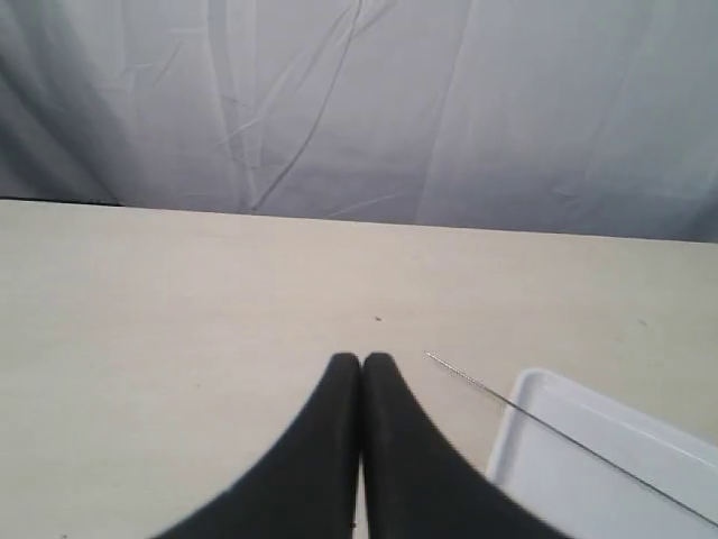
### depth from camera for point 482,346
Depth: 53.4 cm.

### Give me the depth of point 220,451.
Maybe 38.4 cm.

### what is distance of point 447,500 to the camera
6.6 cm.

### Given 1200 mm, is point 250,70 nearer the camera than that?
Yes

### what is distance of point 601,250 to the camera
About 75.4 cm from the camera.

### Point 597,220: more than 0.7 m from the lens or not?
Yes

